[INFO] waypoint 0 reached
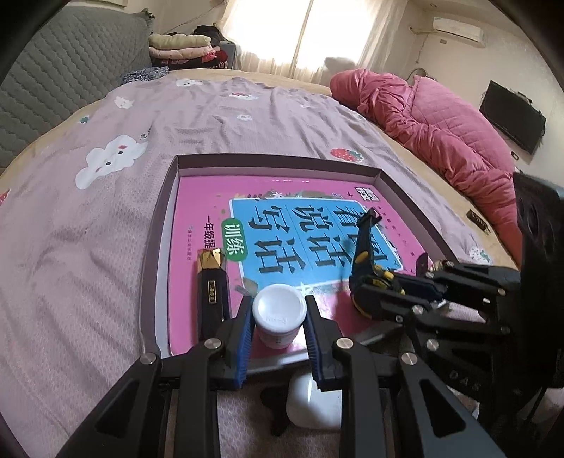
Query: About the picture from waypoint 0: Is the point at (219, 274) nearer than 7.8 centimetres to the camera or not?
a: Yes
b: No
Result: b
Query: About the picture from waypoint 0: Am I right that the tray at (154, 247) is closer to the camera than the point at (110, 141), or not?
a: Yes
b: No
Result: a
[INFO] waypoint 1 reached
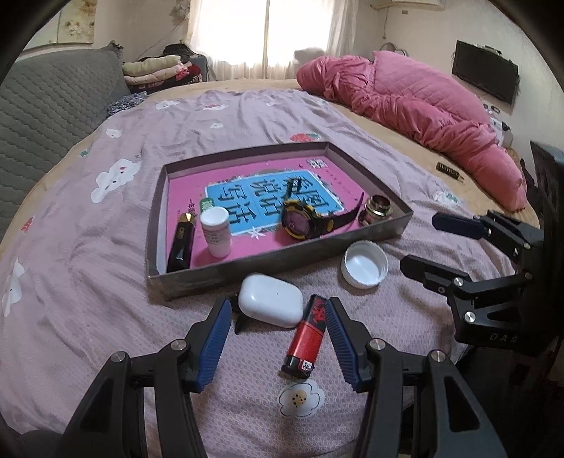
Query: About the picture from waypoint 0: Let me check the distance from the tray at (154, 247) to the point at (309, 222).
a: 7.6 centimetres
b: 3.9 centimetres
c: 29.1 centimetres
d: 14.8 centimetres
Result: d
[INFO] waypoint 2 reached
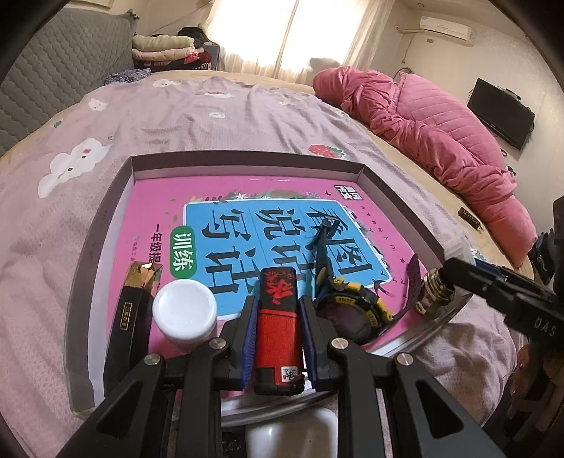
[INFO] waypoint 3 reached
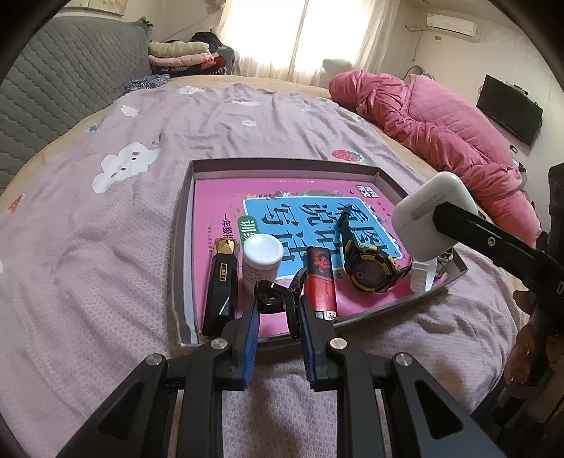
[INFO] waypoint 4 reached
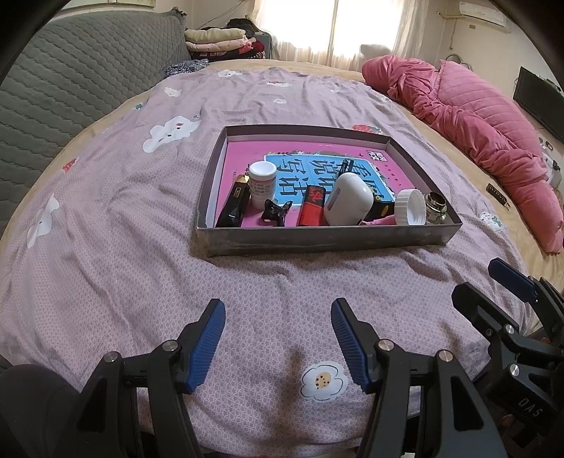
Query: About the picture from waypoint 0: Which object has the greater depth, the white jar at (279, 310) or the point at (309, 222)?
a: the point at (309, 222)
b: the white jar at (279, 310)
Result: a
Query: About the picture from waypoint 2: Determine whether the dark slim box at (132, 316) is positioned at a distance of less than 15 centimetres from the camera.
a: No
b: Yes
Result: b
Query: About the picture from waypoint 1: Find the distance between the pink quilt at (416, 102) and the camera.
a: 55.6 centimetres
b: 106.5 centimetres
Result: a
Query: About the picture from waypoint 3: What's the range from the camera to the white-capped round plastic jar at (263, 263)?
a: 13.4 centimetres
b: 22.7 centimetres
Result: a
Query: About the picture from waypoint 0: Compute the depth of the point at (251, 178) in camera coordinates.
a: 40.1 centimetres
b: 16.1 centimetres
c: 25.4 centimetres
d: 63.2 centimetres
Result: c
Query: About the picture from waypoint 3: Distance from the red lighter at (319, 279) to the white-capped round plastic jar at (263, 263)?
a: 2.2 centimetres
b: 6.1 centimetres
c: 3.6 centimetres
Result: b
